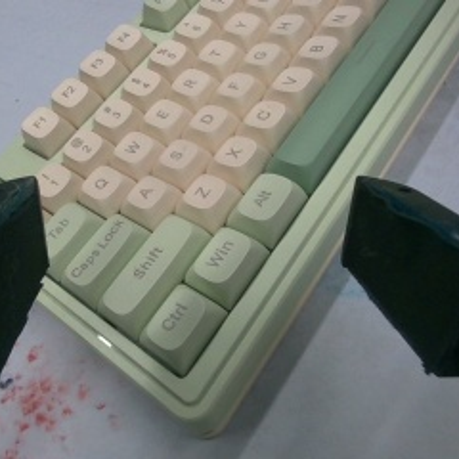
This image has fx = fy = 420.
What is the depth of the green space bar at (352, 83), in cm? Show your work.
Real size ≈ 1.8 cm
Edge pixels: (335, 72), (376, 100)
Apparent size = √((376 − 335)² + (100 − 72)²) = 50 px
Distance from the camera = focal length × real size ÷ apparent size = 420 × 1.8 ÷ 50 = 15.1 cm
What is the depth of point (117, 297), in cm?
12.8
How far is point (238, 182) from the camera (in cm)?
14.1
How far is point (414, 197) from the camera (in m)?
0.089
